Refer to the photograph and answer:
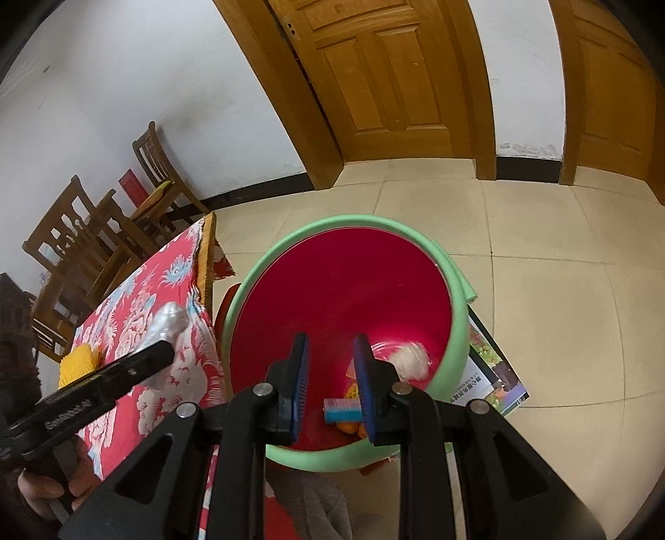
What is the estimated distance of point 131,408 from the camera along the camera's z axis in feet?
0.634

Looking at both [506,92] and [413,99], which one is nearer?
[506,92]

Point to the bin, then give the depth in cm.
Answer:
(453, 332), 15.2 cm

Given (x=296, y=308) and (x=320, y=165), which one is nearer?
(x=296, y=308)

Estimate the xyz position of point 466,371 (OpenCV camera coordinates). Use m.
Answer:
(0.212, 0.150, 0.339)

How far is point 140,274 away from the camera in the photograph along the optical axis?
401 mm

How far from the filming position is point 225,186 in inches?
64.93

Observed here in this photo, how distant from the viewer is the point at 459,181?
1041mm

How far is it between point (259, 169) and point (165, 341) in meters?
1.515

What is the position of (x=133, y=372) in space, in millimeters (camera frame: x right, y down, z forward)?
(-125, 61, 117)

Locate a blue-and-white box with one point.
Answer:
(342,409)

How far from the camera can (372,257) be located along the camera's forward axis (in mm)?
294

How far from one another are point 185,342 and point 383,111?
1.376 m

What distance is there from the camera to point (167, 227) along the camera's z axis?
1927 millimetres

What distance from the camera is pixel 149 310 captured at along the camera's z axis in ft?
0.984

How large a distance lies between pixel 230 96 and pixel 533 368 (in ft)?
5.630

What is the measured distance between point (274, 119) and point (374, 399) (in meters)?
1.383

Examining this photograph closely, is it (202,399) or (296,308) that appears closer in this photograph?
(202,399)

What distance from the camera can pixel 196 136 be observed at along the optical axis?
4.335ft
